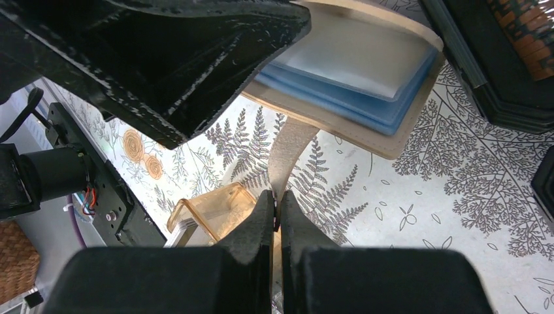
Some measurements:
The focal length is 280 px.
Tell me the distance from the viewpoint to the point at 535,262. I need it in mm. About 158mm from the camera.
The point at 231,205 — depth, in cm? It's about 25.6cm away.
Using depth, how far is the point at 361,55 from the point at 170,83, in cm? roughly 9.1cm
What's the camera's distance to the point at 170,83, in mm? Roughly 111mm from the viewpoint.
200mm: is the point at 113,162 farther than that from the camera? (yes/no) yes
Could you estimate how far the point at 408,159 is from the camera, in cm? Somewhere near 18.1cm.
